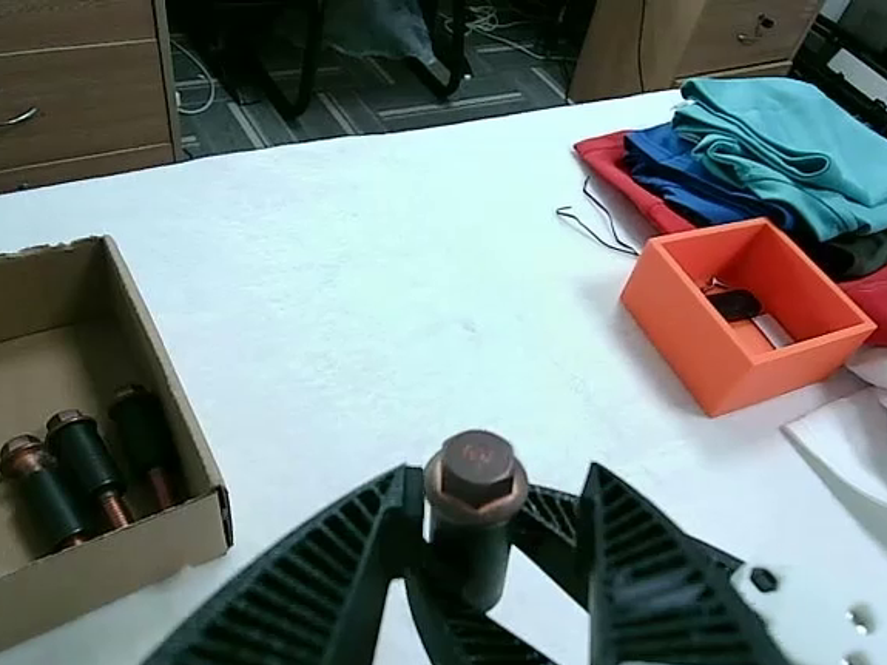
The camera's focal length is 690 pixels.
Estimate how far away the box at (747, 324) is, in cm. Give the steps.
Actual span ≈ 12.6 cm
Endpoints: (660, 236), (805, 383)
Span in the image = √((805 − 660)² + (383 − 236)²) = 206 px
Distance = focal length × actual span ÷ span in the image = 690 × 12.6 ÷ 206 = 42.2 cm
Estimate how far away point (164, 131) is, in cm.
140.3
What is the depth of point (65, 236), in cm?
41.1
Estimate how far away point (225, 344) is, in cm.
38.0
